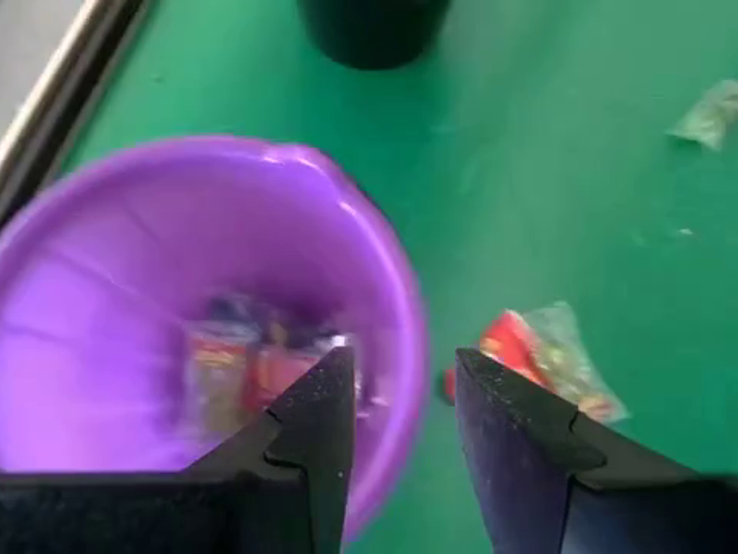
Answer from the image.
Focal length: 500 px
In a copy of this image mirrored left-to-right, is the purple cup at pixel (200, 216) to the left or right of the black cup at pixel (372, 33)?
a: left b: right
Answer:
b: right
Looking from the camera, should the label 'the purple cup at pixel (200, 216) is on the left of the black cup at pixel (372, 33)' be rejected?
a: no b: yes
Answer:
a: no
